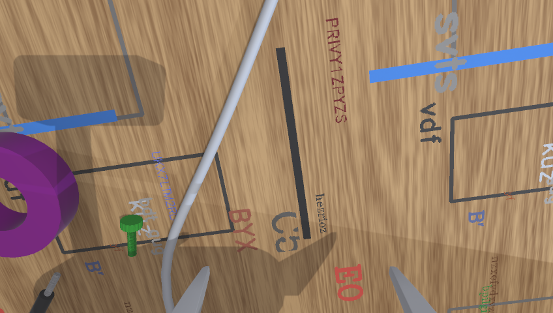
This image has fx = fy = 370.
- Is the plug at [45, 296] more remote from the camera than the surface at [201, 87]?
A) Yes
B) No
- A
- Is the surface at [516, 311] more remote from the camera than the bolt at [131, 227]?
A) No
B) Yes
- B
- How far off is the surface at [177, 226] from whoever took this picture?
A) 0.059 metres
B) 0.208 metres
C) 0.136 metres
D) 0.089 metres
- B
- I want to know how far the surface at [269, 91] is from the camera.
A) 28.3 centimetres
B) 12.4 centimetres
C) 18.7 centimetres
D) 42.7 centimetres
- C
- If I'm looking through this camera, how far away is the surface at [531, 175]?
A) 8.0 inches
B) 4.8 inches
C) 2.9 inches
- A
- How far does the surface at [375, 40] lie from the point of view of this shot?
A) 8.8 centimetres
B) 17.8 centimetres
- B
